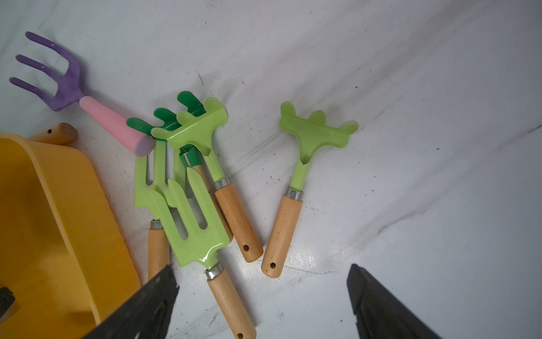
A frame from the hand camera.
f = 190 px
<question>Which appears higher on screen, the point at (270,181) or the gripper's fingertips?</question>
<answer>The point at (270,181)</answer>
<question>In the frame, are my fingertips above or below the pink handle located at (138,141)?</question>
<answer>Below</answer>
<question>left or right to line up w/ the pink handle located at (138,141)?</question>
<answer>Left</answer>
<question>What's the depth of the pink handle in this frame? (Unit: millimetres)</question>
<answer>210 mm</answer>
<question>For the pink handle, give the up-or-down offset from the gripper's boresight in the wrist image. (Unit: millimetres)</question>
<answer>20 mm up</answer>
